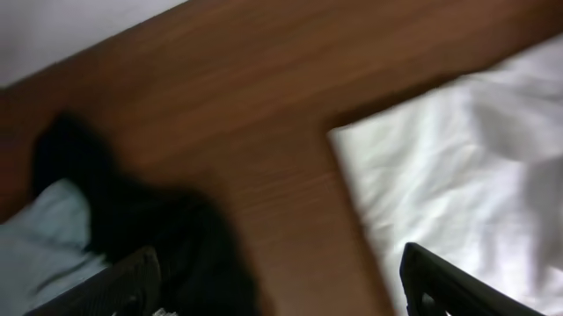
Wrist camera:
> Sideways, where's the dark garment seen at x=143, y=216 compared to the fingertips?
left 15.0 centimetres
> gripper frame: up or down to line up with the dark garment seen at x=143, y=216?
down
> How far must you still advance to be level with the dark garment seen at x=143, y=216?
17.8 centimetres
